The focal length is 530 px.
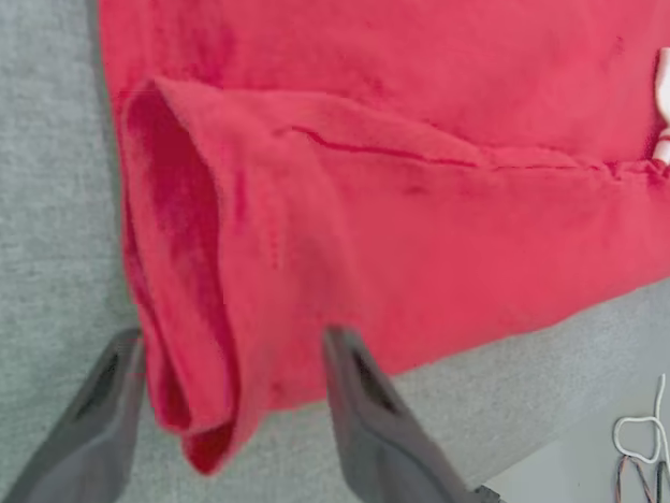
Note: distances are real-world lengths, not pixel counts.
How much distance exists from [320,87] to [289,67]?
0.011 metres

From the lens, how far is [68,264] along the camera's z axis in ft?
0.303

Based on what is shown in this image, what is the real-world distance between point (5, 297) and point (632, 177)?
254mm

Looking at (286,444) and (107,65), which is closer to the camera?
(107,65)

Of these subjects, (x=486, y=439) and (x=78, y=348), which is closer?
(x=78, y=348)

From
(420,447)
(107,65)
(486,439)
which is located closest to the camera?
(420,447)

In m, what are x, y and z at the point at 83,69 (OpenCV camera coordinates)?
(-0.049, -0.036, 0.096)

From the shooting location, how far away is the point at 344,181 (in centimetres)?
13.5

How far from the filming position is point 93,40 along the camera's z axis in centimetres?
9.8

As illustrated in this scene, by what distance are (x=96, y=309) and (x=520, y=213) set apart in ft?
0.479

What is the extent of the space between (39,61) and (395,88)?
0.319ft

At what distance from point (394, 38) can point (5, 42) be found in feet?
0.339

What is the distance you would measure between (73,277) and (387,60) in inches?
4.11

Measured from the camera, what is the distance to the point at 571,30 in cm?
22.6

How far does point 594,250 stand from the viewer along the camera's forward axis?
0.736ft

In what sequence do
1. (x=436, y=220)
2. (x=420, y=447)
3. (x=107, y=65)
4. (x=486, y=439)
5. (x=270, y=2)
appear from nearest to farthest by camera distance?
(x=420, y=447)
(x=107, y=65)
(x=270, y=2)
(x=436, y=220)
(x=486, y=439)

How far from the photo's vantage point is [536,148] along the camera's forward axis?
208mm

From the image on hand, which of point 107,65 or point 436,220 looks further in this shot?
point 436,220

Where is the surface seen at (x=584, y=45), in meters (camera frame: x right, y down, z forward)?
(0.098, -0.082, 0.235)

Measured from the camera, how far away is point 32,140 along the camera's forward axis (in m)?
0.089

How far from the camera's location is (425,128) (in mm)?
161

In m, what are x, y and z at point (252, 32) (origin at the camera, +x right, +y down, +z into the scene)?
(-0.019, -0.050, 0.121)

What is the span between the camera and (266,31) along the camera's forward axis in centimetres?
12.3
